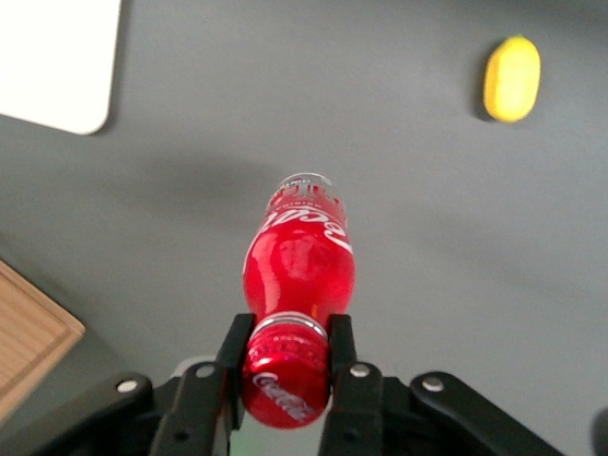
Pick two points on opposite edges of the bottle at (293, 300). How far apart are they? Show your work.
Actual size ~ 4.0 cm
Endpoints: (247, 300), (348, 301)
Size in the image = sqrt((348 - 247)**2 + (301 - 300)**2) = 101 px
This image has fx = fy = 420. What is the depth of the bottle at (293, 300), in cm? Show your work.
Depth = focal length * actual size / size in the image = 420 * 4.0 / 101 = 16.6 cm
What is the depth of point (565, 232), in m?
0.507
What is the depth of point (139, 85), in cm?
47.9
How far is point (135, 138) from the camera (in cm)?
49.6
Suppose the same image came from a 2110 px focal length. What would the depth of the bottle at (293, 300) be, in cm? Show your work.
Depth = focal length * actual size / size in the image = 2110 * 4.0 / 101 = 83.6 cm
